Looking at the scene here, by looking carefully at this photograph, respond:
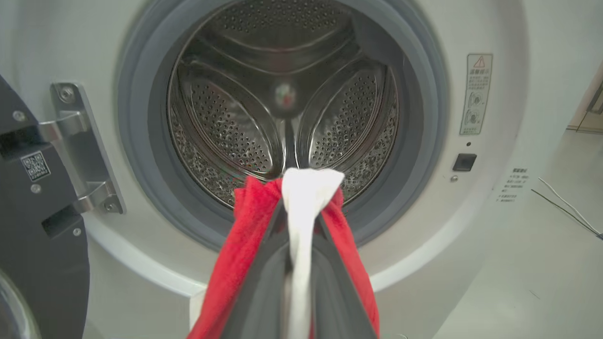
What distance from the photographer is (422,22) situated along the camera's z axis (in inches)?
7.17

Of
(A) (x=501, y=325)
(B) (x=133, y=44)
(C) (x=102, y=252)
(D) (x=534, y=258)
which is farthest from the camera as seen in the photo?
(D) (x=534, y=258)

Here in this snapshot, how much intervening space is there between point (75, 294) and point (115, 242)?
6.8 cm

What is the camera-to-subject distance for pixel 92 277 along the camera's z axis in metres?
0.275

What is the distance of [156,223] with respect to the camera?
263 millimetres

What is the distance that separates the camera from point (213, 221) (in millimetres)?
287

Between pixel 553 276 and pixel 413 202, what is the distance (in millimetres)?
836

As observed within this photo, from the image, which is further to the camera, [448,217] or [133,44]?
[448,217]

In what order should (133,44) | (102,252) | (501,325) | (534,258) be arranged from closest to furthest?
(133,44) < (102,252) < (501,325) < (534,258)

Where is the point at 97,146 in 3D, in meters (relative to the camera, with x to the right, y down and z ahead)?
(-0.190, -0.021, 0.210)

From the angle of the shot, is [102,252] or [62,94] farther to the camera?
[102,252]

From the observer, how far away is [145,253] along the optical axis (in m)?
0.281

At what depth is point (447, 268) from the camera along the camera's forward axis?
31.0 cm

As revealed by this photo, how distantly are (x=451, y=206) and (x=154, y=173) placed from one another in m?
0.336

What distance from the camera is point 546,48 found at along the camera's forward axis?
18.2 centimetres

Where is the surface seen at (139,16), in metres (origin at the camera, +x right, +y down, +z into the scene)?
(-0.123, -0.117, 0.170)

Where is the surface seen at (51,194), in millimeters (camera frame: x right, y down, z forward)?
(-198, 19, 175)

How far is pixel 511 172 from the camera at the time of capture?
24.0 cm

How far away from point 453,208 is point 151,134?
0.342 metres

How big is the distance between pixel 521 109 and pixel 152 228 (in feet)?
1.319

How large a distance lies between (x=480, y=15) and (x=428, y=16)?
4.4 cm

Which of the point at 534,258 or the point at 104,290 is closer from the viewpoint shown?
the point at 104,290

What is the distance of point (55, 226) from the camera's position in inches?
7.22
